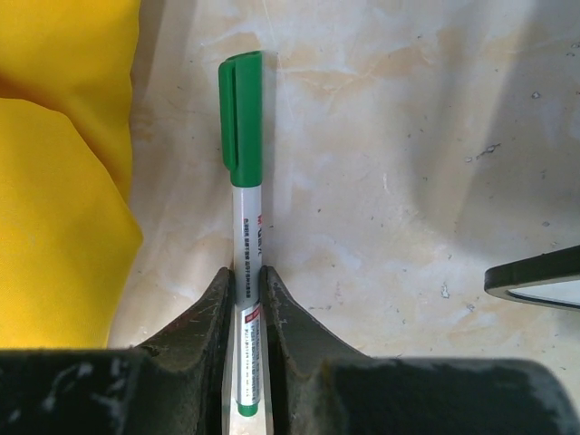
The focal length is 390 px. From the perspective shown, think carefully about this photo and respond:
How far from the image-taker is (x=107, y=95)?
0.108m

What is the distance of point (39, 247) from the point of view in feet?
0.287

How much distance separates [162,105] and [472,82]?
3.92 inches

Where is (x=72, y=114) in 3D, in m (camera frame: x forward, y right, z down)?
(0.097, -0.056, -0.027)

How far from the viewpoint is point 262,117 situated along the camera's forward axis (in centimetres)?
12.8

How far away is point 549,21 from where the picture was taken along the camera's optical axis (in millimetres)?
119

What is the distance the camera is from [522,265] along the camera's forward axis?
9.6cm

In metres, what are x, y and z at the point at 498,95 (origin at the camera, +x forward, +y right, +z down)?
(0.126, 0.064, -0.038)

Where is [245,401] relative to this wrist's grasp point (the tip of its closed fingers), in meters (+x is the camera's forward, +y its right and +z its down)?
(0.011, -0.003, 0.054)

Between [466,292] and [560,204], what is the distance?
4.3cm

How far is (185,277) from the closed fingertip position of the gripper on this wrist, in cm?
2.7

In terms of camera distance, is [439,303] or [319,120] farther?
[439,303]

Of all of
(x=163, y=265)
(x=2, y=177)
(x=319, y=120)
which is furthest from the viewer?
(x=163, y=265)

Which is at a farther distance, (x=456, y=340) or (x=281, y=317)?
(x=456, y=340)

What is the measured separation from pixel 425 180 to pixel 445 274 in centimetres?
3.7

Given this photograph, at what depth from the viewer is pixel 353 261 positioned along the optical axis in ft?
0.482

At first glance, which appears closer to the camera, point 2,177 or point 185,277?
point 2,177

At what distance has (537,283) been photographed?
0.092 metres

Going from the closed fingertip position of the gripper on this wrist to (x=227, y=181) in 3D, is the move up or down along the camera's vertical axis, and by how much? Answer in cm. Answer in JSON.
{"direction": "up", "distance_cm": 3.4}

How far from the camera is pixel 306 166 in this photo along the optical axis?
5.34 inches

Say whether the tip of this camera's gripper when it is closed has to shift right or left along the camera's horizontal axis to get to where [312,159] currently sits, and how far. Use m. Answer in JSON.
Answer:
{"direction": "right", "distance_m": 0.023}

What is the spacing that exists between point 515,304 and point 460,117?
0.073 meters

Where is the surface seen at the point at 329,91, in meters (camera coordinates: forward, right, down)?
(0.127, 0.012, -0.041)

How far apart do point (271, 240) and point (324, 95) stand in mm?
54

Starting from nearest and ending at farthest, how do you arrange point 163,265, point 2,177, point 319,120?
point 2,177, point 319,120, point 163,265

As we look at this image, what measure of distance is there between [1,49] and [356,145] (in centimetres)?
10.2

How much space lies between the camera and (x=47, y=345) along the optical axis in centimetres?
11.0
